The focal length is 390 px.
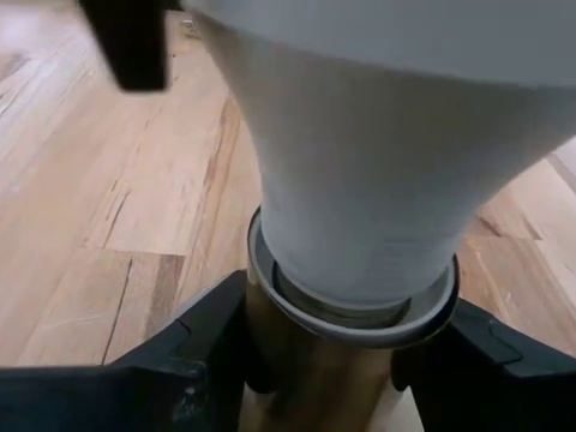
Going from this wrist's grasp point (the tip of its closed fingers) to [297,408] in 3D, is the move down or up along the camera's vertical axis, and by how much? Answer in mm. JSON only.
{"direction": "down", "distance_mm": 21}

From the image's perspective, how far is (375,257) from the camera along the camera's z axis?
0.186 feet

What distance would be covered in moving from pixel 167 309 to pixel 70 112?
127mm

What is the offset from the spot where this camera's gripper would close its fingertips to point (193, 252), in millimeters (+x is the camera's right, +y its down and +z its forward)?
(-46, -7, 35)

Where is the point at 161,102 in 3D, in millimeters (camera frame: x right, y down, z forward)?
(-69, -61, 211)

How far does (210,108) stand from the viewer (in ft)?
0.700

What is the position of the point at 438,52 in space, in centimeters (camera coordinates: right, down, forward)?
(1.4, -1.5, 3.5)

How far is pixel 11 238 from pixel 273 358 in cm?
11.8

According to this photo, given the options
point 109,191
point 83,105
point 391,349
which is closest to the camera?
point 391,349

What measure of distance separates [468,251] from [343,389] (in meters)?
0.114

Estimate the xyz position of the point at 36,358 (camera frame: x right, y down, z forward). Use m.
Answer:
(-0.073, 0.041, 0.112)

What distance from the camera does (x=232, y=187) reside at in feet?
0.563

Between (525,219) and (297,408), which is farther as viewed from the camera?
(525,219)

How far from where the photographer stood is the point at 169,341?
6.4 centimetres

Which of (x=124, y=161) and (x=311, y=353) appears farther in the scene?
(x=124, y=161)

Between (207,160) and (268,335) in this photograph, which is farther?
(207,160)

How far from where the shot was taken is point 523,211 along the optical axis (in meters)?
0.190

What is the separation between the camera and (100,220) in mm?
150

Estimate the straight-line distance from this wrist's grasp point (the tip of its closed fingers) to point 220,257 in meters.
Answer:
0.050

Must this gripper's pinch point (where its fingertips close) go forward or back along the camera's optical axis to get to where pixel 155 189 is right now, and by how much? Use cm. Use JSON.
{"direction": "forward", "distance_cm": 5.6}

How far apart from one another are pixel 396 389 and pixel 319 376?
20 mm

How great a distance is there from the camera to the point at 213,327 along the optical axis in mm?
69

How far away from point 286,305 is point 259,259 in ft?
0.034

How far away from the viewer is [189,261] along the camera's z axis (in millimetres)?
141

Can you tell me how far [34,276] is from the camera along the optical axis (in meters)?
0.132

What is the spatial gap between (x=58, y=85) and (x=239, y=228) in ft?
0.455

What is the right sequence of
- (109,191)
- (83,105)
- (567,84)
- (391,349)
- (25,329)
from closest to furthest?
(567,84) < (391,349) < (25,329) < (109,191) < (83,105)
